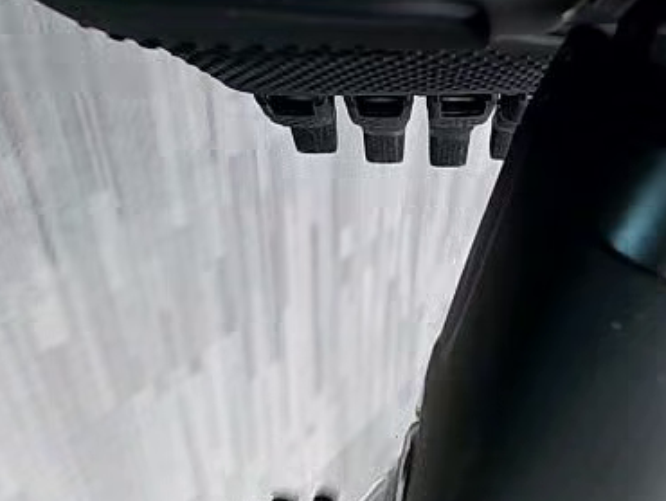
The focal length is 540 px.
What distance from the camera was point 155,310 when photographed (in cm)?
98.6

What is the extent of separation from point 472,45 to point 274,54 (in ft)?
0.10

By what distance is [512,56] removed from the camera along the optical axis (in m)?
0.07

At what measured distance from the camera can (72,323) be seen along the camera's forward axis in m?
0.87

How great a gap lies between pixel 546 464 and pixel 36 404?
0.95 metres

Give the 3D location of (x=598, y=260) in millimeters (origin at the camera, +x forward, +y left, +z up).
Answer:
(50, -25, -1)

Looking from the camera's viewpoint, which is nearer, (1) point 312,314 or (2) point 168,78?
(2) point 168,78

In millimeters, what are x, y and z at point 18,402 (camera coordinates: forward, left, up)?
(865, 427, -206)

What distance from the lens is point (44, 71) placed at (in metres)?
0.69

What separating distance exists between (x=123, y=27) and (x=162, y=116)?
2.647 ft

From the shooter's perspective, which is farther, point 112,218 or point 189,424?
point 189,424

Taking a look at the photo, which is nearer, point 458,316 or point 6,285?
point 458,316

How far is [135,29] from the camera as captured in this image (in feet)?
0.25

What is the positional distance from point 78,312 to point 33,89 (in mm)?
329

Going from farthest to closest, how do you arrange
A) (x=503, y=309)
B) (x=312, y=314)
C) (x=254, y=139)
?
(x=312, y=314), (x=254, y=139), (x=503, y=309)

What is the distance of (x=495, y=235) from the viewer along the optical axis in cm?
6.1

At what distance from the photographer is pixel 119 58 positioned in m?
0.75

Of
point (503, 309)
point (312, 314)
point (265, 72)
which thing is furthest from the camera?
point (312, 314)

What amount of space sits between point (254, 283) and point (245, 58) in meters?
1.09

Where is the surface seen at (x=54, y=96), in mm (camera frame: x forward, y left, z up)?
(716, 333, 190)

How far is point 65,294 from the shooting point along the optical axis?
0.85 metres

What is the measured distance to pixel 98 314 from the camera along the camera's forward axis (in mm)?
899

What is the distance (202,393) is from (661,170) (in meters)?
1.20
